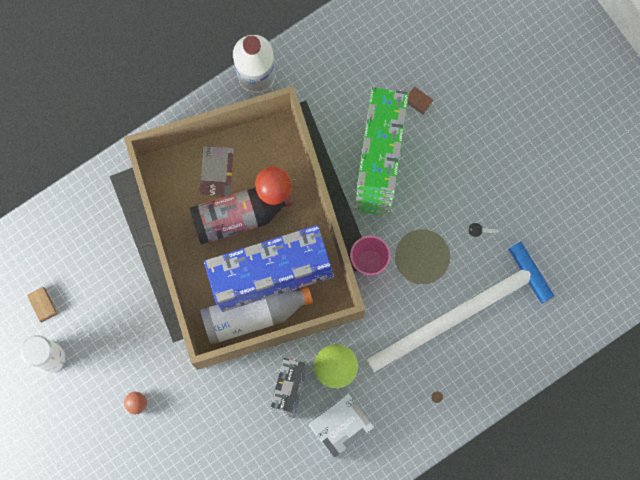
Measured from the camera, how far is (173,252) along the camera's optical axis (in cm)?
274.6

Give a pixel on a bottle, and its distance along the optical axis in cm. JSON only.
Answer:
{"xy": [254, 63], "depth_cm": 264.7}

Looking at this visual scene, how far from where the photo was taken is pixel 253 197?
8.841 feet

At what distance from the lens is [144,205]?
8.663ft

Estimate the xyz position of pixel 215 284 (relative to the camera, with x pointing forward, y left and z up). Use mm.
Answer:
(2612, 173, -74)

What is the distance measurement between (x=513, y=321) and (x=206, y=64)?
4.379ft

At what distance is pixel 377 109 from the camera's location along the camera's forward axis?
2.549 m

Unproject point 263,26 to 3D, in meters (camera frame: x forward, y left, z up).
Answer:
(3.790, 0.135, 0.512)

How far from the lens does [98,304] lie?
2734 millimetres

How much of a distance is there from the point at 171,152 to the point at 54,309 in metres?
0.341

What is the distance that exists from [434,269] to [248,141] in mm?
396

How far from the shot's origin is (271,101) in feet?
8.827

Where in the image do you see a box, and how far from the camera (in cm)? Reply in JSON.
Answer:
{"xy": [288, 387], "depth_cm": 253.9}

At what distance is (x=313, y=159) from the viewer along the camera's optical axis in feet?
8.700

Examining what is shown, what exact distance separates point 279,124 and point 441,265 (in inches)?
14.86

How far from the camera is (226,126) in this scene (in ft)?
9.058

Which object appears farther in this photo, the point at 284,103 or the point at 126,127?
the point at 126,127

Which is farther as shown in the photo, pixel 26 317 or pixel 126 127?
pixel 126 127
